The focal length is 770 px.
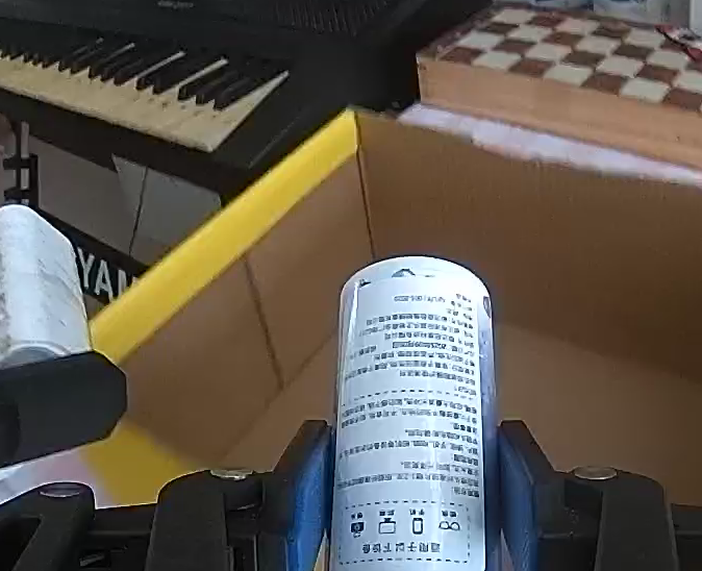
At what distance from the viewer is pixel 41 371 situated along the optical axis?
132 millimetres

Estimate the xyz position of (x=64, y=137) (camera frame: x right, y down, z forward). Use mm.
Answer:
(-302, -152, 768)

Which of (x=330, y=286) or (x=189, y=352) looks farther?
(x=330, y=286)

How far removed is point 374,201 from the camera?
1.374 ft

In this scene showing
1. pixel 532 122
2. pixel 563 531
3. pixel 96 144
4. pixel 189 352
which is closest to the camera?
pixel 563 531

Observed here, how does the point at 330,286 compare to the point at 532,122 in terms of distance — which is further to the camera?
the point at 532,122

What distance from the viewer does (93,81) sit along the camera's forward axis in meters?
0.763

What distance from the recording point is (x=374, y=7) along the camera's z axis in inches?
27.01

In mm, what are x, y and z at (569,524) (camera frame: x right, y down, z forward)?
(27, 30, 92)

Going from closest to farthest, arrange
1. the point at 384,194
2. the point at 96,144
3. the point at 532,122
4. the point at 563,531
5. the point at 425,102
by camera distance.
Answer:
the point at 563,531 < the point at 384,194 < the point at 532,122 < the point at 425,102 < the point at 96,144

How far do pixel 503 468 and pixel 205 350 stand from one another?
0.242 meters

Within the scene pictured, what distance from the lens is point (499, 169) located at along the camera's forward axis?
0.364 metres

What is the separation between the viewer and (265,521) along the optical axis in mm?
99

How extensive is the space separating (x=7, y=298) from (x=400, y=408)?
8.6 cm

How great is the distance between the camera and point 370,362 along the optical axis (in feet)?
0.439

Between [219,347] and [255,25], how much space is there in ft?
1.525

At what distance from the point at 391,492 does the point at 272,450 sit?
0.874 ft

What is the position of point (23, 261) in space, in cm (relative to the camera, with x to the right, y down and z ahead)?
(-7.3, -0.5, 16.2)

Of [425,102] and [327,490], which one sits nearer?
[327,490]

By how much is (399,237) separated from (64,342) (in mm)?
293

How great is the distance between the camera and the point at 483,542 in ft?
0.382

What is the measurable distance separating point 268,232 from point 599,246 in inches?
6.06

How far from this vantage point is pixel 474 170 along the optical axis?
373 millimetres
